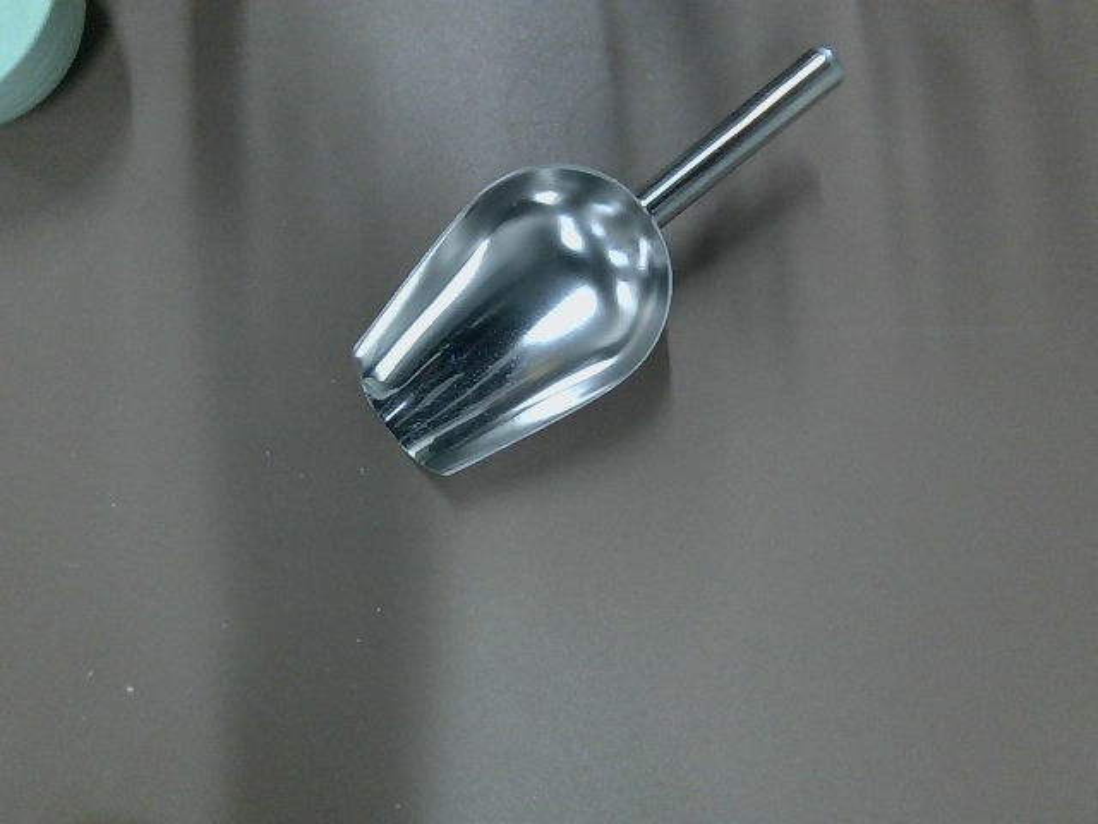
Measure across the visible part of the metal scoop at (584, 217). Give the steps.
Actual span: about 7.7 cm
Edge pixels: (535, 168), (669, 303)
Span in the image = sqrt((669 - 535)^2 + (303 - 168)^2) = 190 px
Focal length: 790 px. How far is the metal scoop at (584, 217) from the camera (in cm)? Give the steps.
Depth = focal length * actual span / span in the image = 790 * 7.7 / 190 = 32.0 cm
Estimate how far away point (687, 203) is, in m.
0.322
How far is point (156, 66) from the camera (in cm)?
36.9
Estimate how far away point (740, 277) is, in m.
0.357
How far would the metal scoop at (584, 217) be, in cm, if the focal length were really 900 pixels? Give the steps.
Depth = focal length * actual span / span in the image = 900 * 7.7 / 190 = 36.5 cm
